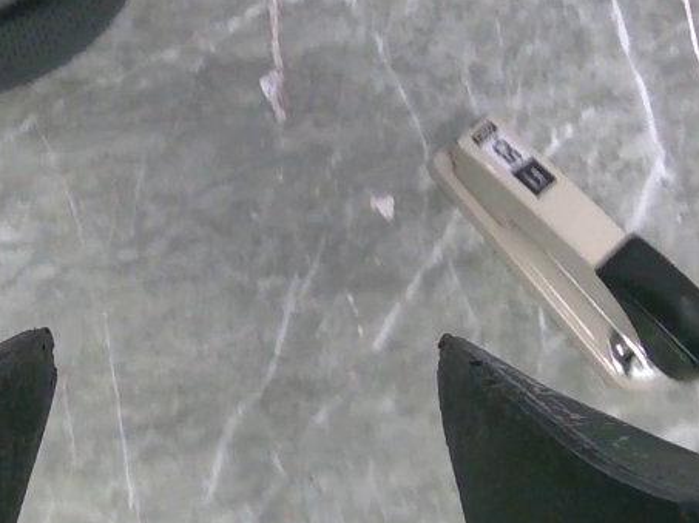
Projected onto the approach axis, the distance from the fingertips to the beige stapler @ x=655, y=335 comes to 7.2 centimeters.
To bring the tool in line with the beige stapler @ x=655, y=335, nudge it right.
